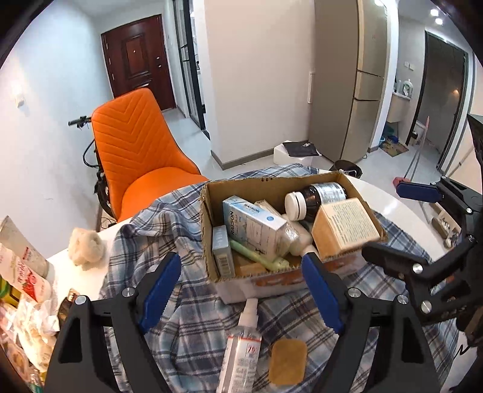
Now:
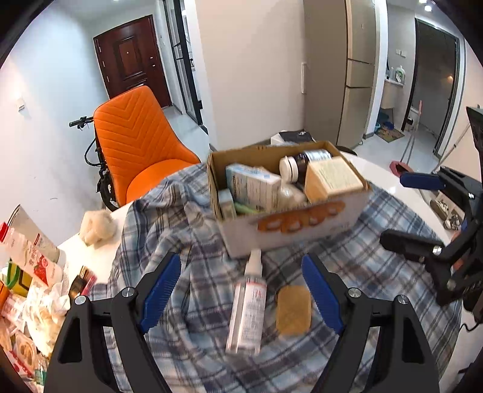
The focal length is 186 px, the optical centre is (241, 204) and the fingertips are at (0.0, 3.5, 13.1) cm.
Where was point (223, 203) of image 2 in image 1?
[218, 251]
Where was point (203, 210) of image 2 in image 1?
[195, 245]
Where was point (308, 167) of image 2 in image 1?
[319, 209]
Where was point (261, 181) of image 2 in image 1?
[263, 224]
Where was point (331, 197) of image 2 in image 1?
[344, 253]
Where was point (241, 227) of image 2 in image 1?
[237, 283]
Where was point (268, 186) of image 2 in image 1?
[271, 230]
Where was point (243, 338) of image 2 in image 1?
[233, 390]
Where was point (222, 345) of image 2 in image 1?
[212, 389]
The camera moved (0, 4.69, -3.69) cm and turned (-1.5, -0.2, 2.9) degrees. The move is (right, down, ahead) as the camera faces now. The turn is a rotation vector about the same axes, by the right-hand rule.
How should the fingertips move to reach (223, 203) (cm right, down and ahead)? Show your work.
Match in image 1: (218, 251)
Lens distortion: small
Without the rotation = (218, 251) rotated by (1.5, 0.2, -2.9) degrees = (221, 247)
Parallax in y = 247 - 203 = 44 px
Pixels from centre = 247 - 204 = 43 px
Depth = (focal length * move down - pixels from centre * move ahead) / parallax = (186 * 4.69 - 43 * (-3.69)) / 44 = (872.34 - (-158.67)) / 44 = 1031.01 / 44 = 23.4 cm
Right of the camera = (x - centre x) * depth / focal length = (223 - 241) * 23.4 / 186 = -2.3 cm
Down from the camera = (y - centre y) * depth / focal length = (203 - 204) * 23.4 / 186 = -0.1 cm
Offset = (right, down, depth) - fingertips = (-2.3, -0.1, 23.4) - (0.0, 3.5, 13.1) = (-2.3, -3.6, 10.3) cm
Between the fingers? no
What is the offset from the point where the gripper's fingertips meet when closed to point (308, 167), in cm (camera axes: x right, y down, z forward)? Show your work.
Match in image 1: (319, 209)
Lens distortion: too large to triangulate
Estimated depth ≈ 23.3 cm
Right of the camera ≈ 8.8 cm
Down from the camera ≈ -4.9 cm
Offset = (right, down, depth) - fingertips = (8.8, -4.9, 23.3) - (0.0, 3.5, 13.1) = (8.8, -8.4, 10.2) cm
Between the fingers? no
